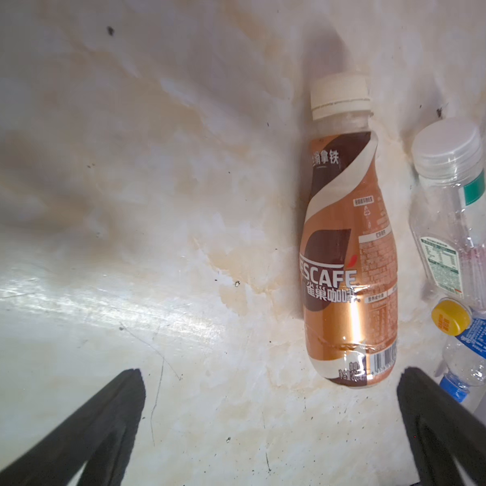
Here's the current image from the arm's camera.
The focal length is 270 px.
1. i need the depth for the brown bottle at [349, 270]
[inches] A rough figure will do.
6 in
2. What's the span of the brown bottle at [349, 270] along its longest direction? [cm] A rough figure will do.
17 cm
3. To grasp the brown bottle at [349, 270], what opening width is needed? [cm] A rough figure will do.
5 cm
